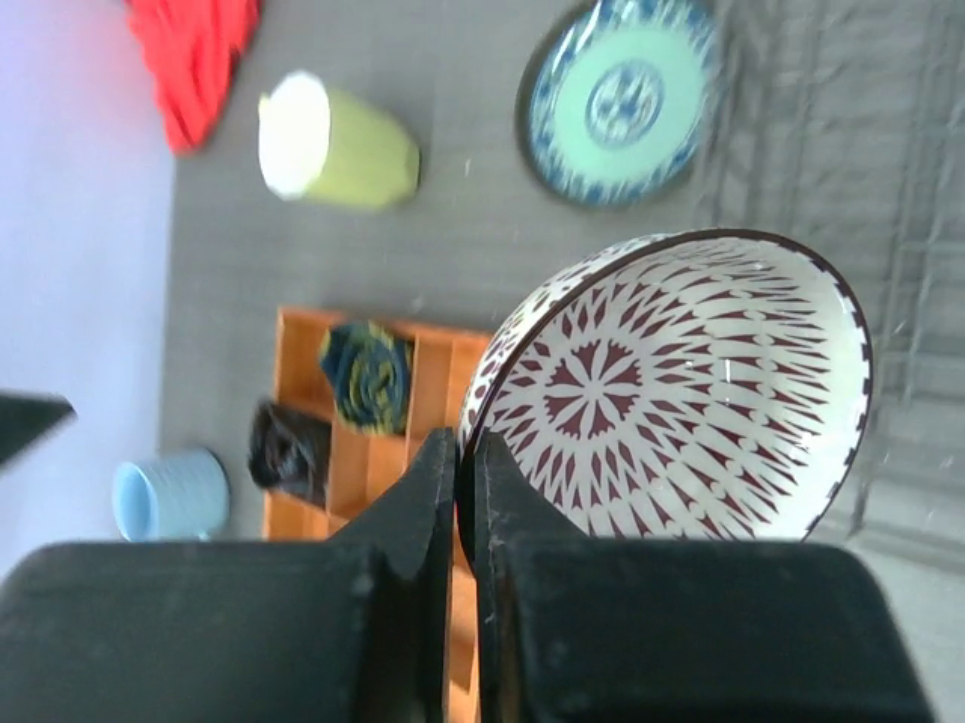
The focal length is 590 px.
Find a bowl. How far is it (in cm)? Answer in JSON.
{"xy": [674, 387], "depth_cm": 18.7}
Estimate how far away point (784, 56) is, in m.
0.344
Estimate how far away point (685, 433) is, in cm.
19.0
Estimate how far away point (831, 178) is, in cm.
33.3
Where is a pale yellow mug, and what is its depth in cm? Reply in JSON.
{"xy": [333, 149], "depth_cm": 41.7}
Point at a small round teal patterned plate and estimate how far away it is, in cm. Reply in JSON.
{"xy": [614, 91], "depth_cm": 40.3}
